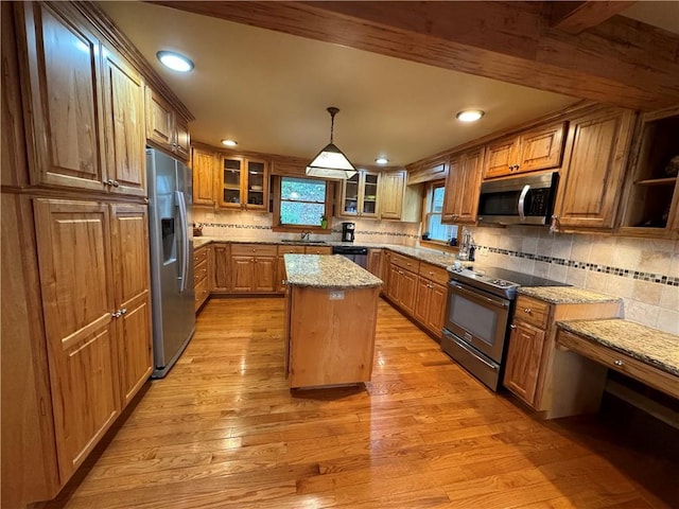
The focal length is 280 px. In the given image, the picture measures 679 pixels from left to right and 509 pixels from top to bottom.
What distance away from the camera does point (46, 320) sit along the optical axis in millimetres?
1125

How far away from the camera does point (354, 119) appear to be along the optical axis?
2.64 meters

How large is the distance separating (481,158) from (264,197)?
3.17 meters

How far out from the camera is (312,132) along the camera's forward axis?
122 inches

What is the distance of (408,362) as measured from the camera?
274 centimetres

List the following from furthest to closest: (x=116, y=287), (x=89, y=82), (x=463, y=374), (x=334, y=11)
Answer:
(x=463, y=374) → (x=116, y=287) → (x=89, y=82) → (x=334, y=11)

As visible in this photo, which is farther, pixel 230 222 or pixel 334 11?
pixel 230 222

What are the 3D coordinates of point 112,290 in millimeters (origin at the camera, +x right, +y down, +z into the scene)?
(-1263, 198, 1556)

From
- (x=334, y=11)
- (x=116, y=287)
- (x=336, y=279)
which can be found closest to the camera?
(x=334, y=11)

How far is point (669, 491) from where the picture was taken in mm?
1507

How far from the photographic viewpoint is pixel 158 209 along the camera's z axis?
2.02m

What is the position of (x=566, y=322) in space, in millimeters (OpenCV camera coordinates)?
(1523, 460, 1875)

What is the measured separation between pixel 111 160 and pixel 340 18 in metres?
1.37

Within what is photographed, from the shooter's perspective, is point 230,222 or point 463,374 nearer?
point 463,374

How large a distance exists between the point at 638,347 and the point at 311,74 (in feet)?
8.23

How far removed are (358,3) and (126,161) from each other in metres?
1.52

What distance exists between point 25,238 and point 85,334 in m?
0.54

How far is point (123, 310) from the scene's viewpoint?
1.66 m

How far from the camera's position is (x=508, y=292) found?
2.18 meters

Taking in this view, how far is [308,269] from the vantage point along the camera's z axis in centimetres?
238

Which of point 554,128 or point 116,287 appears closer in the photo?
point 116,287

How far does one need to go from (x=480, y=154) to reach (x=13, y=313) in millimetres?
3641

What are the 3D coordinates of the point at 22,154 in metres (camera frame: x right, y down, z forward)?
(-1.15, -0.36, 1.01)
